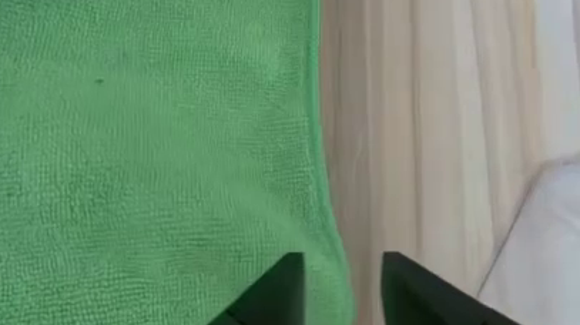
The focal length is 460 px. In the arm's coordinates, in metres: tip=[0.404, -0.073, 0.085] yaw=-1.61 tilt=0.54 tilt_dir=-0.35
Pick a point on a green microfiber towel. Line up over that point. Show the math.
Green microfiber towel: pixel (89, 171)
Where the gripper would land: (289, 268)
Offset right in the picture ~ -0.079 m
Offset up in the picture ~ 0.036 m
Picture right, in the arm's axes = (cos(yaw), sin(yaw)) = (cos(-1.61), sin(-1.61)) = (-0.039, -0.999)
Picture up, in the arm's axes = (-sin(yaw), cos(yaw)) = (0.999, -0.039)
Move = offset right * picture right + offset up * picture up = -0.079 * (-0.039, -0.999) + 0.036 * (0.999, -0.039) = (0.039, 0.078) m
New position = tip + move = (0.404, -0.073) + (0.039, 0.078) = (0.443, 0.005) m
Distance to move = sqrt(0.039**2 + 0.078**2) = 0.087 m
Lined up to begin with (within 0.02 m)? 0.087 >= 0.02, so no
